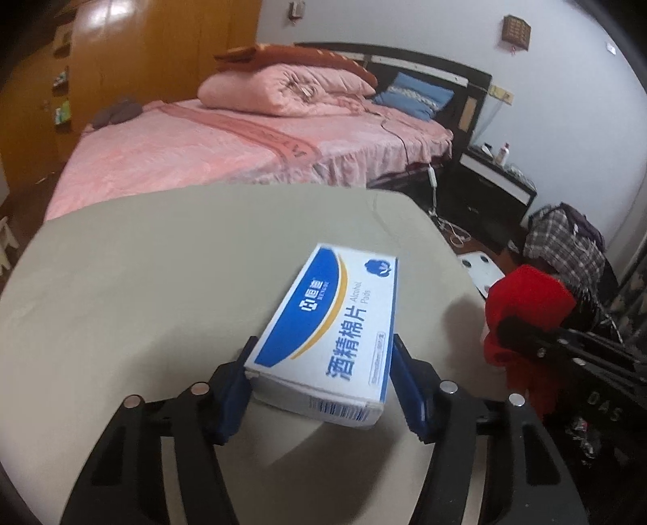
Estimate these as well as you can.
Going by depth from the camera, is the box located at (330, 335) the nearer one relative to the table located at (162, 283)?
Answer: yes
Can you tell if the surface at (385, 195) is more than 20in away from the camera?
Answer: no
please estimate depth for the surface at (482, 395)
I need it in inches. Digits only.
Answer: 5.3
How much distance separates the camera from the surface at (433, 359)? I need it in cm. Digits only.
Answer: 15.2
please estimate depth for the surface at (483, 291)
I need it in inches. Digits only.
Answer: 37.3
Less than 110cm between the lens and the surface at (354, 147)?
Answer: yes
